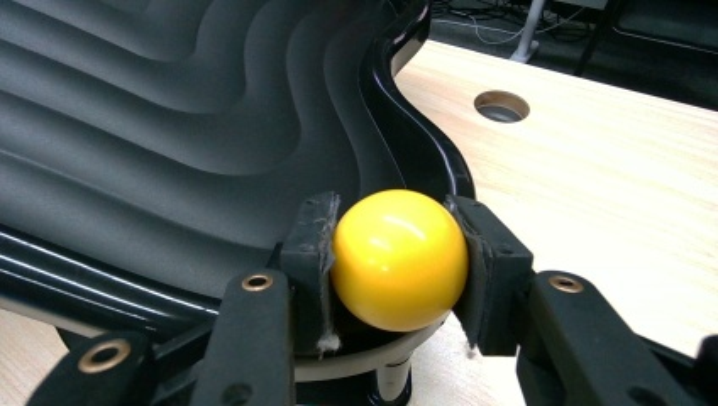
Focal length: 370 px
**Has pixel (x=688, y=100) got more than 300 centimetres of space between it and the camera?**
No.

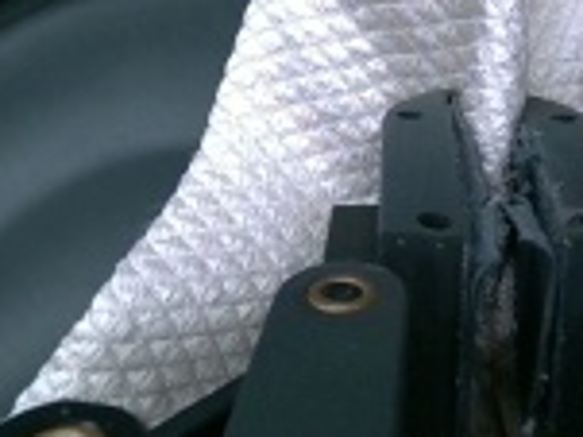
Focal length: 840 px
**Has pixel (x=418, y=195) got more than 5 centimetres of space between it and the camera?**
Yes.

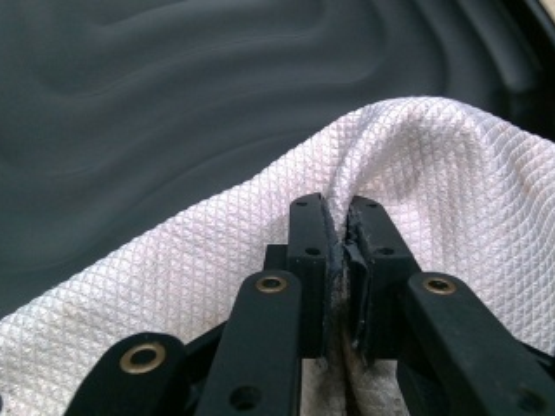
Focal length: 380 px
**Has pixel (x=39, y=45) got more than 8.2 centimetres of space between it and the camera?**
Yes.

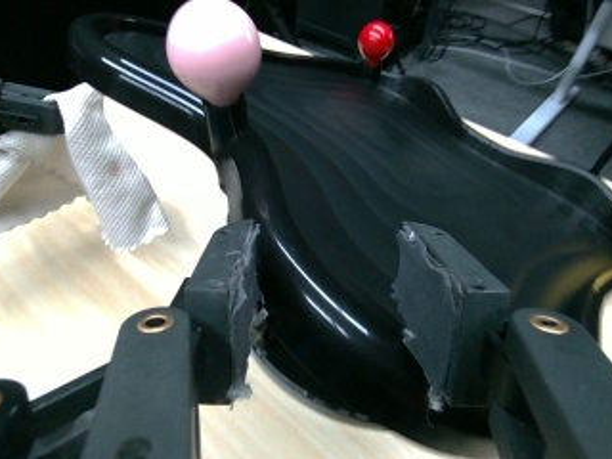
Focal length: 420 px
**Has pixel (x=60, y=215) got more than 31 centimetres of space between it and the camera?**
Yes.

